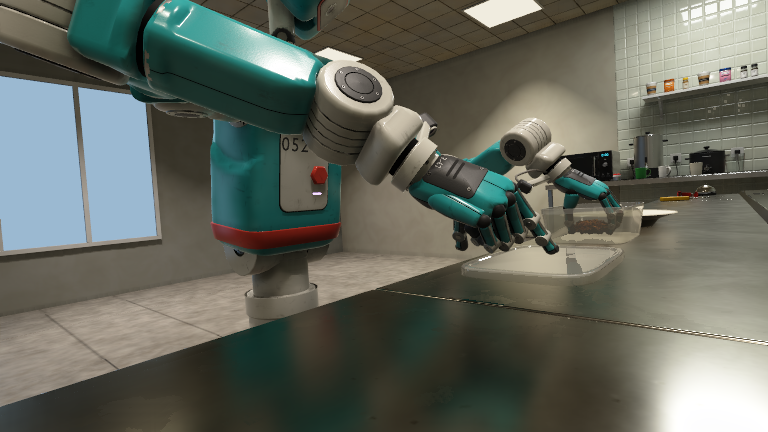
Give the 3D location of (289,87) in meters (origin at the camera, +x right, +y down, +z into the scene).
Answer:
(-0.063, -0.086, 0.262)

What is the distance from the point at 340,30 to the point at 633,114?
3090 mm

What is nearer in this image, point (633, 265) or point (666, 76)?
point (633, 265)

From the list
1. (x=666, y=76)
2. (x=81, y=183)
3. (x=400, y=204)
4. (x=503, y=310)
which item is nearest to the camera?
(x=503, y=310)

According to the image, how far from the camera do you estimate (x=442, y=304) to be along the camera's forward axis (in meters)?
0.28

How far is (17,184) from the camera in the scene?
3682mm

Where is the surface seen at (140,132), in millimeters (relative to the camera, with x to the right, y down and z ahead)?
(-2768, -949, 4467)

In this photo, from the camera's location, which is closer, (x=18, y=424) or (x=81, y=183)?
(x=18, y=424)

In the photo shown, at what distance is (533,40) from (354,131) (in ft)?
16.17

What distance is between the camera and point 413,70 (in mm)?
5577

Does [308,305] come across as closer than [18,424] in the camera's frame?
No

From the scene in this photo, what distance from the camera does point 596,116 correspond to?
4.11 meters

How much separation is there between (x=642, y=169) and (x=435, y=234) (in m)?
2.70

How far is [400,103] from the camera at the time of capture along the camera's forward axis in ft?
18.93

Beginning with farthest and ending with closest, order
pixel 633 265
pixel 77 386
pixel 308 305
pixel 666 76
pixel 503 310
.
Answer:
pixel 666 76, pixel 308 305, pixel 633 265, pixel 503 310, pixel 77 386

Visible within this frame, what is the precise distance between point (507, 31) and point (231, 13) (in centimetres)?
291.8

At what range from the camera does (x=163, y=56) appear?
248mm

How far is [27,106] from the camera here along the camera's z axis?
3.75m

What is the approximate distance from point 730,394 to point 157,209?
5.21 metres

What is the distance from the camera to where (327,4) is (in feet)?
1.93

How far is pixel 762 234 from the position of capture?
52.2cm

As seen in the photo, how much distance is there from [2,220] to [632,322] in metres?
4.96

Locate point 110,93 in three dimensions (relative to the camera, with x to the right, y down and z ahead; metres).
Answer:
(-2.962, -1.327, 4.255)
